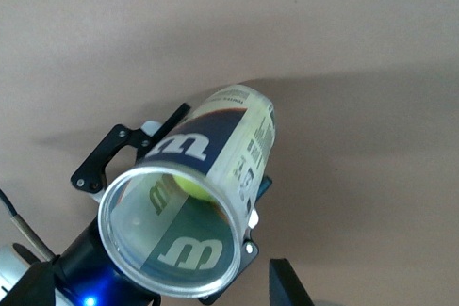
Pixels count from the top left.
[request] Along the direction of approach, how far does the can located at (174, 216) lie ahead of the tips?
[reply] 2.7in in the pointing direction.
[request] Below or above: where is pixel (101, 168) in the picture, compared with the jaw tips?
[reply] Pixel (101, 168) appears above the jaw tips in the picture.
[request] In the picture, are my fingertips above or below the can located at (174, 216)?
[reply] In the picture, the fingertips are below the can located at (174, 216).
